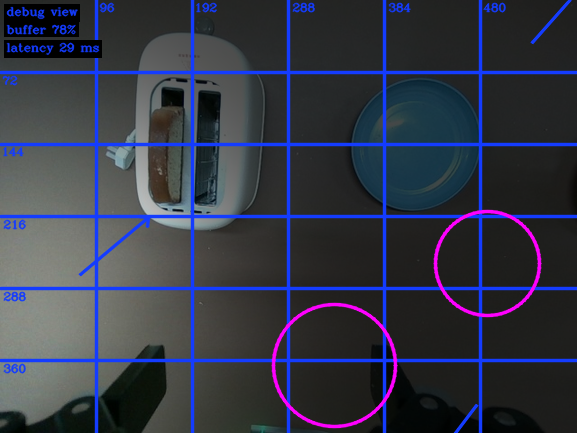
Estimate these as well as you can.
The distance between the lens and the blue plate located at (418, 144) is 54.4 cm.
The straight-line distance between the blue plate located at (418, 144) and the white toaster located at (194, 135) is 34.2 cm.
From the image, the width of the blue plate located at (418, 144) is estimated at 19.9 cm.
